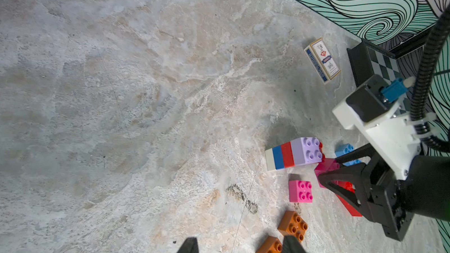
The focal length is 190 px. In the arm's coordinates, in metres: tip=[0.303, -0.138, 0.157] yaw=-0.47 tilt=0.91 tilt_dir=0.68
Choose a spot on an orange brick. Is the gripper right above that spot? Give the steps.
Orange brick: at (292, 226)
Where the gripper would land: (178, 223)
Gap right in the picture ≈ 0.157 m
Gap up in the picture ≈ -0.007 m
Picture right, in the arm's axes = (cos(yaw), sin(yaw)) = (cos(-0.47), sin(-0.47)) = (0.892, -0.453)
Picture up, in the arm's axes = (-sin(yaw), cos(yaw)) = (0.453, 0.892)
Move = gap right × picture right + gap up × picture up = 0.157 × (0.892, -0.453) + (-0.007) × (0.453, 0.892) = (0.137, -0.077) m
Target = tip + move = (0.303, -0.138) + (0.137, -0.077) = (0.440, -0.215) m
Distance to move = √(0.137² + (-0.077)²) = 0.157 m
Lined up (within 0.02 m)? 0.157 ≥ 0.02, so no
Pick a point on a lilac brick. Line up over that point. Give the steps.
Lilac brick: at (305, 146)
Where the gripper would land: (178, 223)
Gap right in the picture ≈ 0.138 m
Gap up in the picture ≈ 0.087 m
Picture right, in the arm's axes = (cos(yaw), sin(yaw)) = (cos(-0.47), sin(-0.47)) = (0.892, -0.453)
Picture up, in the arm's axes = (-sin(yaw), cos(yaw)) = (0.453, 0.892)
Move = gap right × picture right + gap up × picture up = 0.138 × (0.892, -0.453) + 0.087 × (0.453, 0.892) = (0.163, 0.015) m
Target = tip + move = (0.303, -0.138) + (0.163, 0.015) = (0.466, -0.123) m
Distance to move = √(0.163² + 0.015²) = 0.164 m
Lined up to begin with (within 0.02 m)? 0.164 ≥ 0.02, so no
